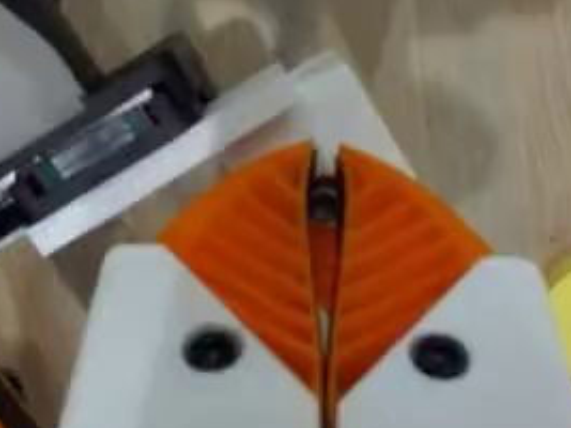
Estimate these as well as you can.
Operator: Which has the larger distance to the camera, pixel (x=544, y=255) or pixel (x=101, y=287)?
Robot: pixel (x=544, y=255)
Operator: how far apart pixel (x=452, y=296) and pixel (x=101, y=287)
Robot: approx. 7 centimetres
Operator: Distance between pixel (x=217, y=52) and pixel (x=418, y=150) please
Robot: approx. 11 centimetres
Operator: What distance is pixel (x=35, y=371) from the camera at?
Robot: approx. 42 centimetres
